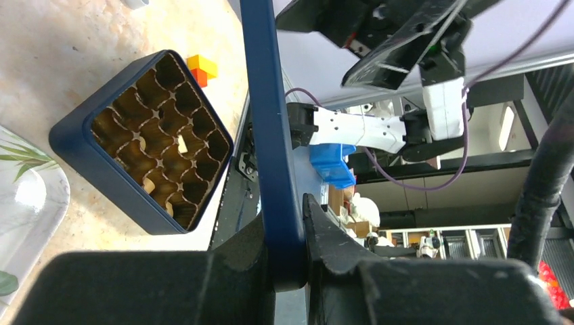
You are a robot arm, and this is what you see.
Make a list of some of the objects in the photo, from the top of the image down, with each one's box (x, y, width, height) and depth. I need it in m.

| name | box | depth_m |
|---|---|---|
| blue plastic bin | [49, 50, 184, 185] | 0.379 |
| brown divider tray | [91, 53, 141, 178] | 0.374 |
| yellow block | [187, 55, 30, 24] | 0.491 |
| orange block | [191, 68, 17, 20] | 0.492 |
| green plant | [0, 131, 58, 51] | 0.266 |

